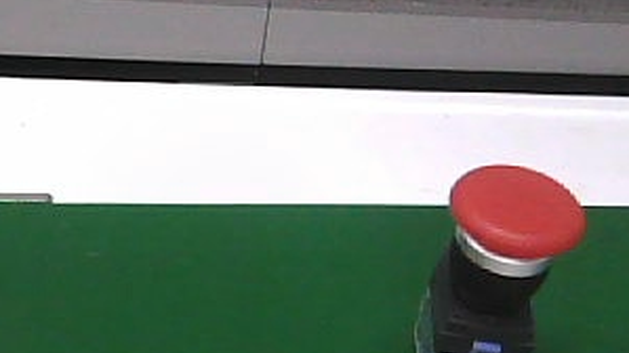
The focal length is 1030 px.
Is the width of the red button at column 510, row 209 shorter than 2 cm? Reply YES or NO. NO
Move the red button, not the camera: which way, horizontally, gets it centred in the image? left
